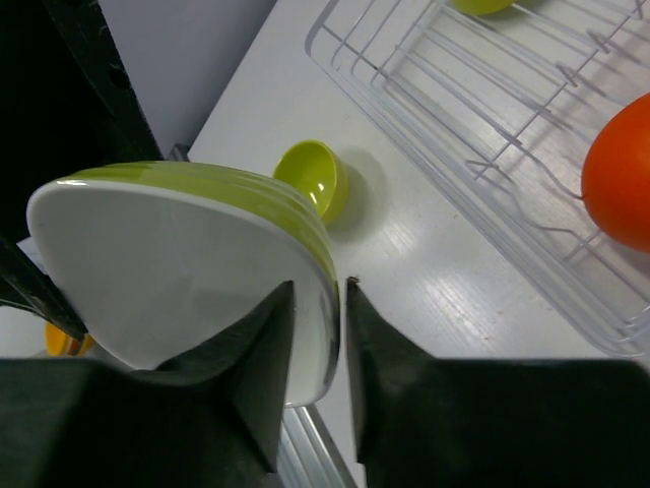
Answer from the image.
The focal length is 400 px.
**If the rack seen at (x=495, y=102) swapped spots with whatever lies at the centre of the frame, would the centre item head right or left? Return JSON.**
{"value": "right"}

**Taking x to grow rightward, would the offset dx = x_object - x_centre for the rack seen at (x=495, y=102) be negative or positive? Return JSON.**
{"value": "positive"}

